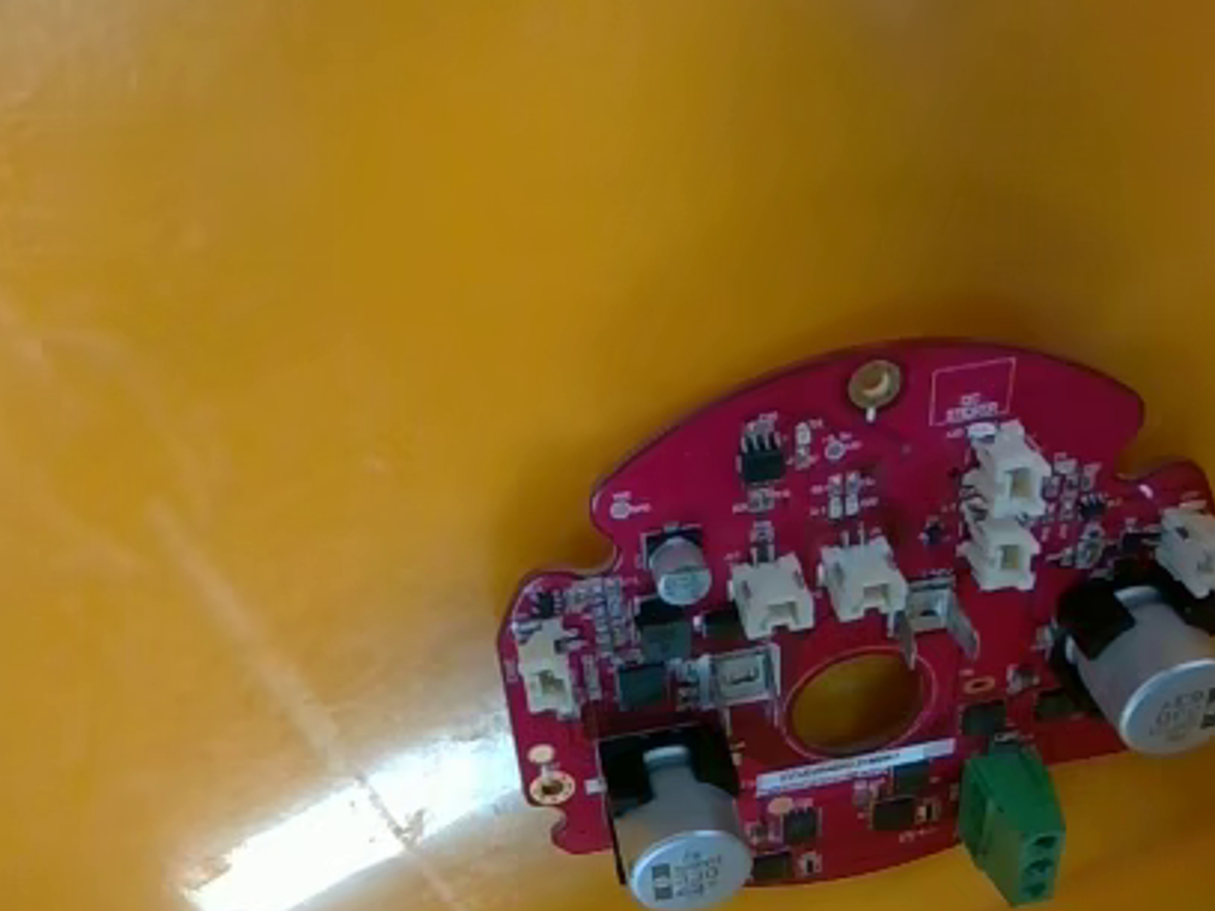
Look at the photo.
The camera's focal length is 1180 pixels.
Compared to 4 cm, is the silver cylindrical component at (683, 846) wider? nope
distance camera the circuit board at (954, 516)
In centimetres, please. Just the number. 14.0
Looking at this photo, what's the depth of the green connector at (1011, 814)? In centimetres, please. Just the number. 15.6
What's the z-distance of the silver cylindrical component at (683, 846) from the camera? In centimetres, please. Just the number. 14.0
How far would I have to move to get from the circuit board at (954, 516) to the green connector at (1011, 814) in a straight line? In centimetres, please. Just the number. 4.6
